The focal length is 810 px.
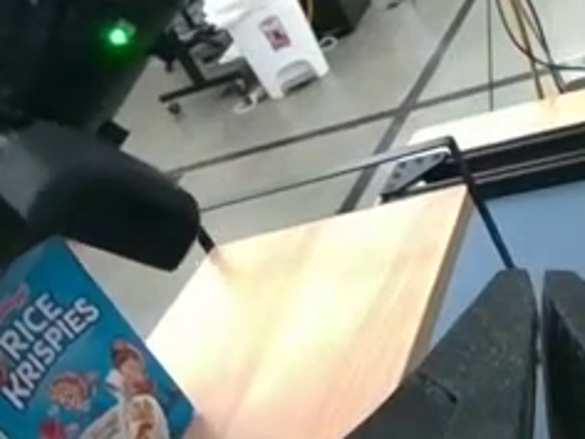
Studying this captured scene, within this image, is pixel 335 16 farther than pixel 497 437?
Yes

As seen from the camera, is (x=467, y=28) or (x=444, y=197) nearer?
(x=444, y=197)

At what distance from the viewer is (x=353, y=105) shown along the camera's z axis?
3546mm

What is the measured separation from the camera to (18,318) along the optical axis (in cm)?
36.1

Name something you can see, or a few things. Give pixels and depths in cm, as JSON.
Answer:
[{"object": "shelf board", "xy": [335, 293], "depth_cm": 44.7}]

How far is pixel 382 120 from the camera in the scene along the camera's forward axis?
10.695 feet

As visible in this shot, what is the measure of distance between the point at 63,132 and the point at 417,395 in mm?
237

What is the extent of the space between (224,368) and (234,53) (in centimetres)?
391.6

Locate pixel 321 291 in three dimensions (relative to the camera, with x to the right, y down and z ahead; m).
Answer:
(0.018, 0.039, 0.456)

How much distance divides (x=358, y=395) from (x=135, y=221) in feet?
0.467

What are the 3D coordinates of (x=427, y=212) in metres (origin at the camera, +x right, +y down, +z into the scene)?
(0.080, -0.004, 0.468)

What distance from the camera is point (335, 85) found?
3876 millimetres

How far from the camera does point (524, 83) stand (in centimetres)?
290.1

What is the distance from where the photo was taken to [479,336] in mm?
82

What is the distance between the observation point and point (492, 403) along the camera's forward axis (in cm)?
6.8

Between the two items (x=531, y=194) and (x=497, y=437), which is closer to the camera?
(x=497, y=437)

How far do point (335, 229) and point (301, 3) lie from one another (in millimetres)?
4024

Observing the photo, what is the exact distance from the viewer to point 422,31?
392.8cm
